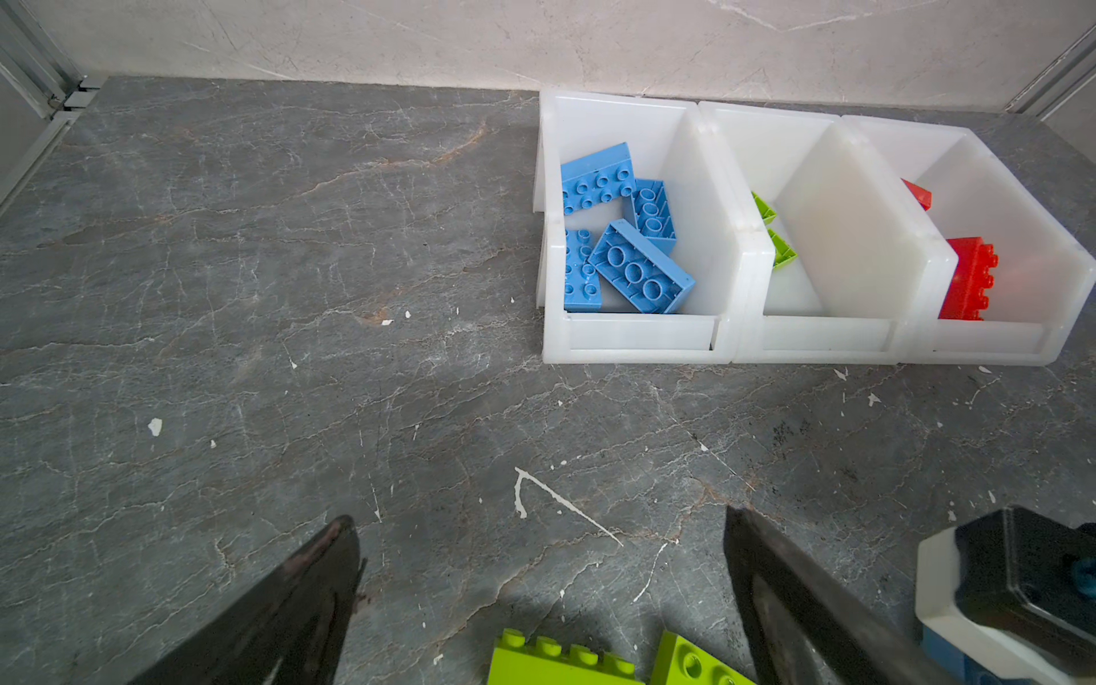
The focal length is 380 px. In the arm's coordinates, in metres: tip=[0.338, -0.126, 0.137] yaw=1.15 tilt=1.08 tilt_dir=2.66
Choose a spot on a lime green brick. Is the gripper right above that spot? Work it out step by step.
Lime green brick: at (523, 664)
Spot straight below the gripper: (519, 581)
Gap right in the picture ≈ 0.001 m
Gap up in the picture ≈ -0.028 m
Picture right, in the arm's axes = (cos(yaw), sin(yaw)) = (cos(1.15), sin(1.15)) = (0.408, 0.913)
Picture up, in the arm's axes = (-sin(yaw), cos(yaw)) = (-0.913, 0.408)
Move = gap right * picture right + gap up * picture up = 0.001 * (0.408, 0.913) + (-0.028) * (-0.913, 0.408) = (0.026, -0.011) m
Goal = tip + move = (0.338, -0.126) + (0.026, -0.011) = (0.364, -0.137) m
Length of the move = sqrt(0.026^2 + (-0.011)^2) = 0.028 m
Lined up (within 0.02 m)? 0.028 >= 0.02, so no
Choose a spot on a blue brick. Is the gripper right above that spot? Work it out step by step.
Blue brick: at (633, 265)
Spot straight below the gripper: (519, 581)
Gap right in the picture ≈ 0.067 m
Gap up in the picture ≈ 0.160 m
Picture right, in the arm's axes = (cos(yaw), sin(yaw)) = (cos(1.15), sin(1.15)) = (0.408, 0.913)
Picture up, in the arm's axes = (-sin(yaw), cos(yaw)) = (-0.913, 0.408)
Move = gap right * picture right + gap up * picture up = 0.067 * (0.408, 0.913) + 0.160 * (-0.913, 0.408) = (-0.119, 0.126) m
Goal = tip + move = (0.338, -0.126) + (-0.119, 0.126) = (0.219, 0.000) m
Length of the move = sqrt((-0.119)^2 + 0.126^2) = 0.173 m
Lined up (within 0.02 m)? 0.173 >= 0.02, so no
